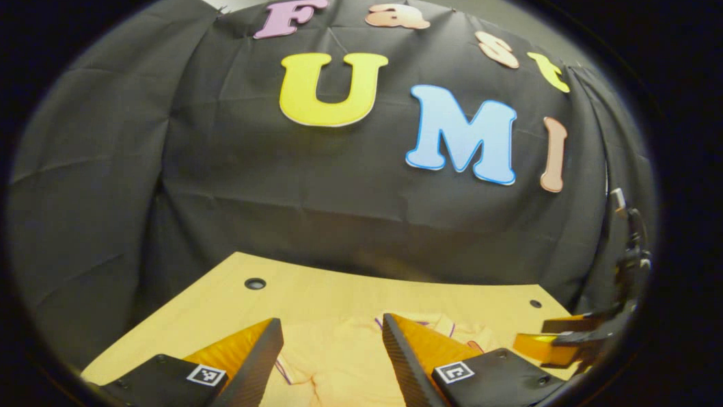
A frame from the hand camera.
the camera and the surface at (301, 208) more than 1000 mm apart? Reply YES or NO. NO.
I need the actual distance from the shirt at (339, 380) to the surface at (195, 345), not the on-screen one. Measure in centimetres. Approx. 25.4 cm.
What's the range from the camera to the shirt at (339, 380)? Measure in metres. Approx. 0.221 m.
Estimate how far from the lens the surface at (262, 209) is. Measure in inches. Approx. 24.8 in.
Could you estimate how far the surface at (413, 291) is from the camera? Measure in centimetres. Approx. 53.2 cm.
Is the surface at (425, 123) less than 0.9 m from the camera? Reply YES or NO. YES.
